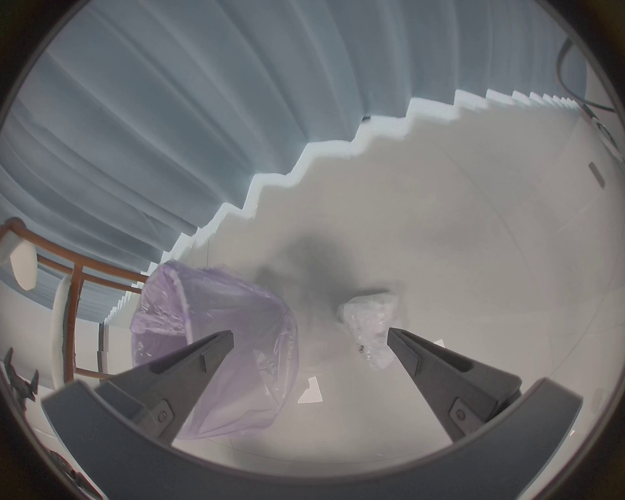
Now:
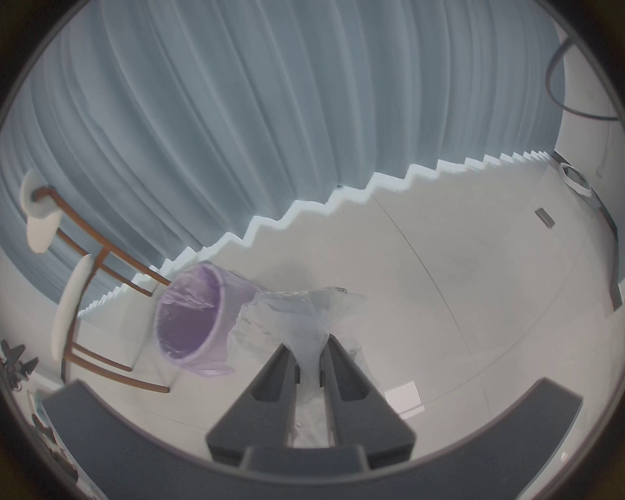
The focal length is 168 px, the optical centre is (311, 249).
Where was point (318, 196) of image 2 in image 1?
[340, 132]
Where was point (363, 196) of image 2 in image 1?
[402, 127]
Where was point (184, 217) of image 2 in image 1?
[162, 196]
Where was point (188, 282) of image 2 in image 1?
[157, 298]
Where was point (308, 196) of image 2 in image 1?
[325, 135]
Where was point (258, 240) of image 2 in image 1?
[262, 206]
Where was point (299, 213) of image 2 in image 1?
[315, 160]
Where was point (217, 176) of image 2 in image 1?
[188, 129]
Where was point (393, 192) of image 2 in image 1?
[439, 122]
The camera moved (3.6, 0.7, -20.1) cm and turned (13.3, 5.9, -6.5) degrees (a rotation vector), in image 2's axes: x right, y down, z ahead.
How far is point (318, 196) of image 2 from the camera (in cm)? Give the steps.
Same point in image 1: (340, 132)
Lens distortion: too large to triangulate
Depth ≈ 67.3 cm
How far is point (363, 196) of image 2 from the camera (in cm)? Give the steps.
Same point in image 1: (402, 127)
Lens distortion: too large to triangulate
Depth ≈ 70.5 cm
